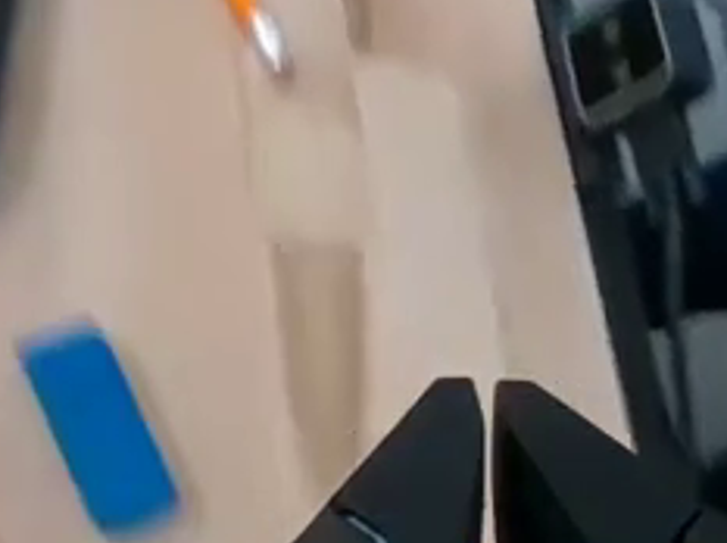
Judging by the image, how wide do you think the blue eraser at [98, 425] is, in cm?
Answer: Approximately 2.2 centimeters.
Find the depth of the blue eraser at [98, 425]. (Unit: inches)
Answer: Approximately 9.9 inches.
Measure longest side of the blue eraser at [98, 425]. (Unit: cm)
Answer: Approximately 5.4 centimeters.
